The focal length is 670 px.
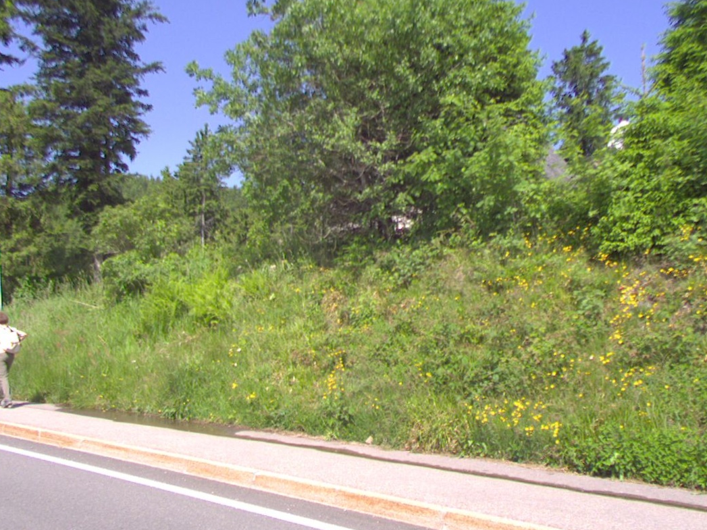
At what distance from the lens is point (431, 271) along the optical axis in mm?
11014

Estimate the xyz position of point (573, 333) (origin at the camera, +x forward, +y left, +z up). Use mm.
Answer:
(8046, -2581, -794)

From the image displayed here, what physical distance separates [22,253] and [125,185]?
18.6 ft

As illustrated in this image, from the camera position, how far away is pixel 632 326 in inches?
320

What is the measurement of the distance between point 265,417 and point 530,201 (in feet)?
18.5

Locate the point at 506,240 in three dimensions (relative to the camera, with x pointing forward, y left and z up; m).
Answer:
(10.54, -2.33, 0.36)

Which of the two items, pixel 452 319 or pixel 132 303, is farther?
pixel 132 303

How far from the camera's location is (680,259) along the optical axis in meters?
8.70

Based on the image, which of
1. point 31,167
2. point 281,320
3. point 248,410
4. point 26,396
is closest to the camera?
point 248,410

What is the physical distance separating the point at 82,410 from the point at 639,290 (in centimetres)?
927

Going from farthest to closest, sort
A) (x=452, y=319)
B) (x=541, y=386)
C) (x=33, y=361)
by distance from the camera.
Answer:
(x=33, y=361) > (x=452, y=319) > (x=541, y=386)

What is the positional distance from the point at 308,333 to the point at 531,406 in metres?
4.82

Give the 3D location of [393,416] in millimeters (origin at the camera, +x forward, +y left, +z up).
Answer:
(8104, -479, -1785)

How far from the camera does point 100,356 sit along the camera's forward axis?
40.8 ft

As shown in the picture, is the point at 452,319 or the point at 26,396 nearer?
the point at 452,319

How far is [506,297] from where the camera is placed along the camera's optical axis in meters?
9.52

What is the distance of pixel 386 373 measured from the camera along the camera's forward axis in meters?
9.04

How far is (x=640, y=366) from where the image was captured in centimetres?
751

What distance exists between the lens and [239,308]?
12.3 metres

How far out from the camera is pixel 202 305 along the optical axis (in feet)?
41.4

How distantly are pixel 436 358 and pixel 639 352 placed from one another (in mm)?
2375

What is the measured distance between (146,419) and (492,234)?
244 inches

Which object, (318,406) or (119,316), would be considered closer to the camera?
(318,406)
